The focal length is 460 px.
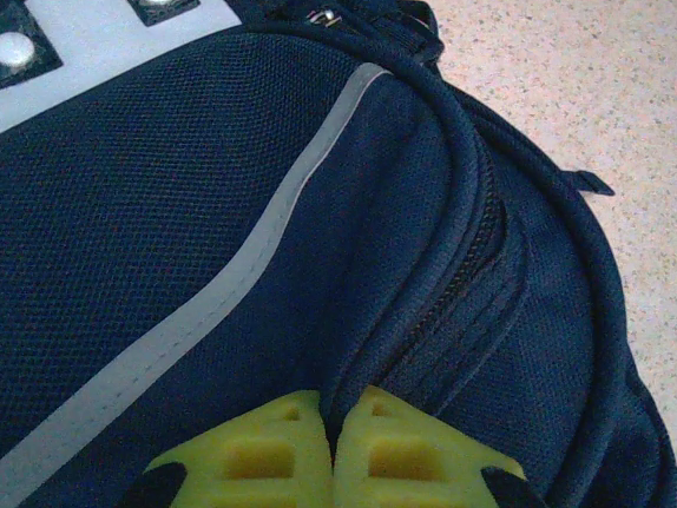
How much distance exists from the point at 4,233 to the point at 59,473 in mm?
58

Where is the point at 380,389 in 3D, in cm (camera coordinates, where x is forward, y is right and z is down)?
(8.5, 0.8, 2.5)

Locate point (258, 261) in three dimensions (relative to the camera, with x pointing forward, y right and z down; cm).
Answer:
(11.4, -2.0, 0.2)

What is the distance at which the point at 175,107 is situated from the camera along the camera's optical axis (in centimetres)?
12.9

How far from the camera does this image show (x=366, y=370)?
0.265 ft

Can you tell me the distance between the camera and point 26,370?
0.326ft

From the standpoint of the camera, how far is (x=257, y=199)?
4.77 inches

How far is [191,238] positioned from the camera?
11.5 cm

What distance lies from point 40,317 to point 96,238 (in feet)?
0.072

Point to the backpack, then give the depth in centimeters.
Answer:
[160, 199], 11.7 centimeters

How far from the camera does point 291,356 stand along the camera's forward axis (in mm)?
106

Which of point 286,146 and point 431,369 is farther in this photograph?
point 286,146

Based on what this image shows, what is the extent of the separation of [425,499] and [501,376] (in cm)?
5.6

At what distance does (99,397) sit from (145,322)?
19 mm

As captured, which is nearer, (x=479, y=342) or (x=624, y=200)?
(x=479, y=342)

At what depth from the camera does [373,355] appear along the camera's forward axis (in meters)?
0.081

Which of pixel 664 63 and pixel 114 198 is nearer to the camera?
pixel 114 198

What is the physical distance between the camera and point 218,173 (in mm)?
123
